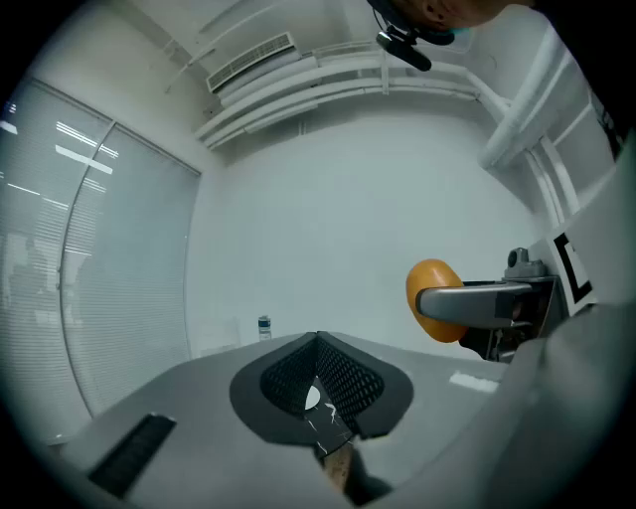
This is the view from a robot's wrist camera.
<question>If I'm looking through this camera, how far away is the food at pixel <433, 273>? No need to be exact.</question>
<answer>13 centimetres.</answer>
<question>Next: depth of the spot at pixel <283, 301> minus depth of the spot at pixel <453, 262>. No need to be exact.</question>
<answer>38 centimetres.</answer>
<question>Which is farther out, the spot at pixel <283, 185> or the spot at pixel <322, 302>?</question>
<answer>The spot at pixel <283, 185>.</answer>
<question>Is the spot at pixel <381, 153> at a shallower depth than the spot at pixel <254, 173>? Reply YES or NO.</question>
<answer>YES.</answer>
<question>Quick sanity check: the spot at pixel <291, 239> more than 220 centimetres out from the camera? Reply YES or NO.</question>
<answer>NO.</answer>
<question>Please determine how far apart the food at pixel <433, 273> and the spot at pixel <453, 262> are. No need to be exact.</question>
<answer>95 centimetres.</answer>
